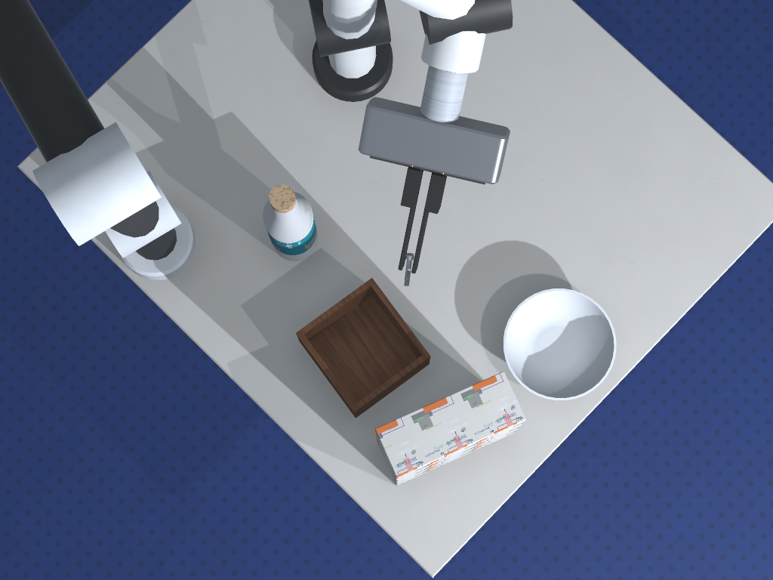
**The bottle located at [290, 223] to the bowl located at [559, 344], how far?**
0.39 m

**Tell me the distance from the viewpoint to the bottle located at [290, 223].**
1.82 m

**Guess how far the spot at pixel [362, 96] is from the lens.**
2.00 m

